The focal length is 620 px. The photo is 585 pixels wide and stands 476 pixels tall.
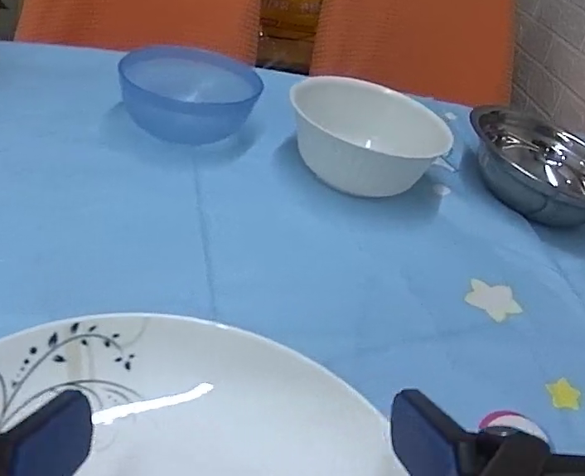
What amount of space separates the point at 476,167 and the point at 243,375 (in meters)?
0.346

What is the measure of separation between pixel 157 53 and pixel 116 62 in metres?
0.085

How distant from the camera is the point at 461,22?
101.7 centimetres

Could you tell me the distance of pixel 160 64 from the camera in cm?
44.2

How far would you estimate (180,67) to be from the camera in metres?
0.451

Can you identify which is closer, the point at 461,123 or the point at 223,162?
the point at 223,162

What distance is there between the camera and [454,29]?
1.018 m

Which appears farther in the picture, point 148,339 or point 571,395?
point 571,395

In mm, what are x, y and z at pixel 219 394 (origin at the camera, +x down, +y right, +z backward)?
(58, -27, -225)

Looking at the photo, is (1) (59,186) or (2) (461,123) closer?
(1) (59,186)

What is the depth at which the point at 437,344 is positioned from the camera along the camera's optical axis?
31.8cm

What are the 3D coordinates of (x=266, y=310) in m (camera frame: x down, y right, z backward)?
(0.036, -0.013, -0.308)

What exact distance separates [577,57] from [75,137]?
1.010 meters

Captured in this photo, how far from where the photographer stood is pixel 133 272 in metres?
0.305

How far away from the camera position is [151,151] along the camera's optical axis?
0.403 metres

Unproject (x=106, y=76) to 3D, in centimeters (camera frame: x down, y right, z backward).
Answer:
(-13.3, -15.2, -48.0)

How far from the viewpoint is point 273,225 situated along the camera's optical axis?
36.8cm

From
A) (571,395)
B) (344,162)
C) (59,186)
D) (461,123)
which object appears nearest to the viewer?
(571,395)

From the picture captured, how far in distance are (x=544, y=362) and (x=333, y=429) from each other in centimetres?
17.0

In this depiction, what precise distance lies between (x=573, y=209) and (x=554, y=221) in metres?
0.020

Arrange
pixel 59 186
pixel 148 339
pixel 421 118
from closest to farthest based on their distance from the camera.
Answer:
pixel 148 339, pixel 59 186, pixel 421 118

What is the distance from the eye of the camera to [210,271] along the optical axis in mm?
321

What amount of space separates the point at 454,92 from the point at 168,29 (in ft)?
1.658
